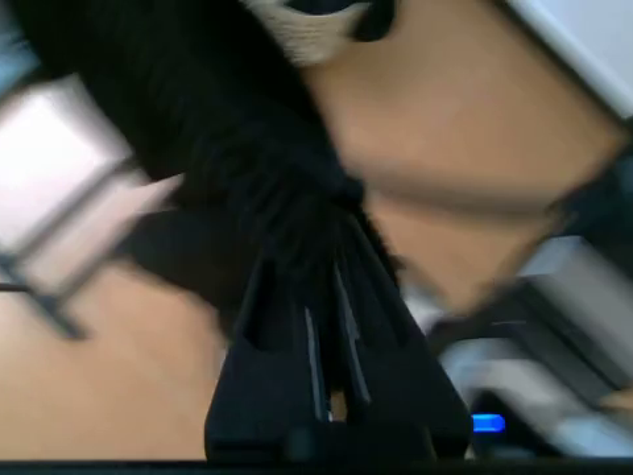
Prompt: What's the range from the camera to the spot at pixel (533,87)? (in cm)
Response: 151.4 centimeters

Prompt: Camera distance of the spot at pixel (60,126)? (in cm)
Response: 115.6 centimeters

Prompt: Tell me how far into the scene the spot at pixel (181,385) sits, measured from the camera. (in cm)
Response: 114.2 centimeters

